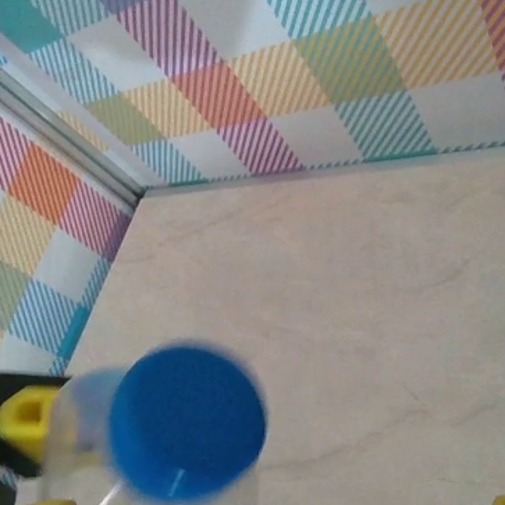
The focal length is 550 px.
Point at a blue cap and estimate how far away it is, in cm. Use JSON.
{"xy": [187, 423], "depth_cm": 10.2}
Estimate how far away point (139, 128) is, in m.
0.75
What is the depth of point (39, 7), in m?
0.59
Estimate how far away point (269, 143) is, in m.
0.69
